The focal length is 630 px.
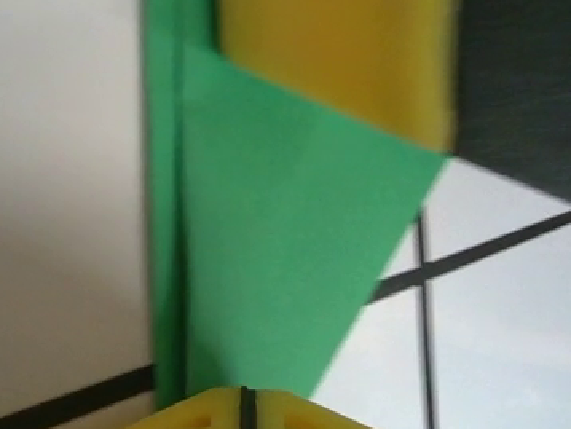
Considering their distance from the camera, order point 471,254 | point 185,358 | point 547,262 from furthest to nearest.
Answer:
1. point 547,262
2. point 471,254
3. point 185,358

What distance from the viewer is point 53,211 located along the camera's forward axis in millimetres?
81

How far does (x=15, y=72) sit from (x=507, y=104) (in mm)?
60

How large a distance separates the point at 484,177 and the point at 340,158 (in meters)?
0.051

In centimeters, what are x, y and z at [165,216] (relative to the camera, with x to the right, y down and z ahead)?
(-1.8, 0.0, 9.2)

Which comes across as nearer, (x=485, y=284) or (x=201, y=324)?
(x=201, y=324)

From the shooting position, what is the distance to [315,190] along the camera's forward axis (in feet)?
0.374

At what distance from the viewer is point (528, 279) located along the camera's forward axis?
0.172m

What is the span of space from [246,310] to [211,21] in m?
0.047

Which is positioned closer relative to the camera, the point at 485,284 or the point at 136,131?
the point at 136,131

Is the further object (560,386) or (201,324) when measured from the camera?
(560,386)

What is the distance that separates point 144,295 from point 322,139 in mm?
44

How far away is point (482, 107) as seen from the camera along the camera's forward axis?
0.240ft

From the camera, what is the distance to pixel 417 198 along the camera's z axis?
0.135 metres

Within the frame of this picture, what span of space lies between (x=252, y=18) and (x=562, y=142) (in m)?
0.043

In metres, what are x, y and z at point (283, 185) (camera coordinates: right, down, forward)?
(-0.001, -0.005, 0.109)

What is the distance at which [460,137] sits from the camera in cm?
7.4

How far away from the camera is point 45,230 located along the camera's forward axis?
0.081 metres

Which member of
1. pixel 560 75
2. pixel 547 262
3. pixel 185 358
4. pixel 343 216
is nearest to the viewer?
pixel 560 75

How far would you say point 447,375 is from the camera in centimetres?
14.7

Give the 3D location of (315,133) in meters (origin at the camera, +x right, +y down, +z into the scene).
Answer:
(0.005, -0.015, 0.113)

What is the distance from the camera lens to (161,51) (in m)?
0.090
